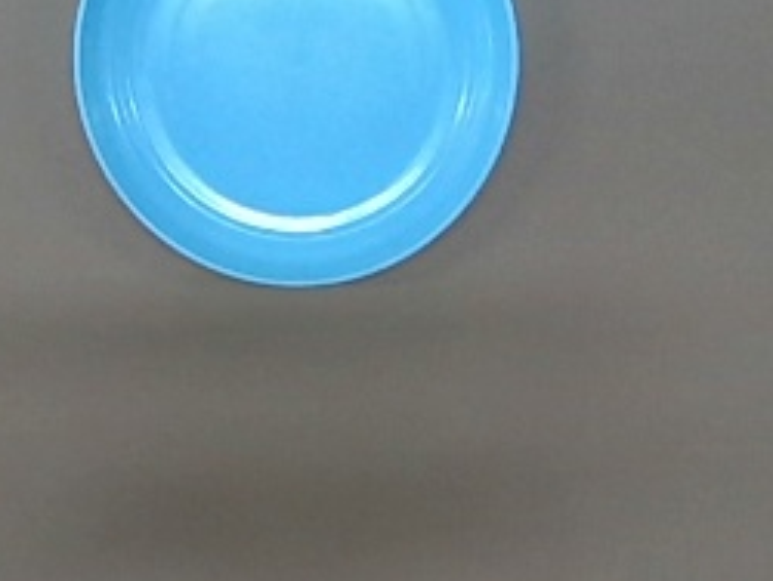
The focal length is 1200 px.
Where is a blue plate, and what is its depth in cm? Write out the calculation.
Pixel: (292, 20)
Edge pixels: (75, 60), (517, 60)
Size in the image = 517 - 75 = 442 px
True size ~ 19.7 cm
Distance = focal length * true size / size in the image = 1200 * 19.7 / 442 = 53.5 cm
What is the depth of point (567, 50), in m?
0.555
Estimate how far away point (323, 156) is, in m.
0.559
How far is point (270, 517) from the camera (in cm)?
61.4
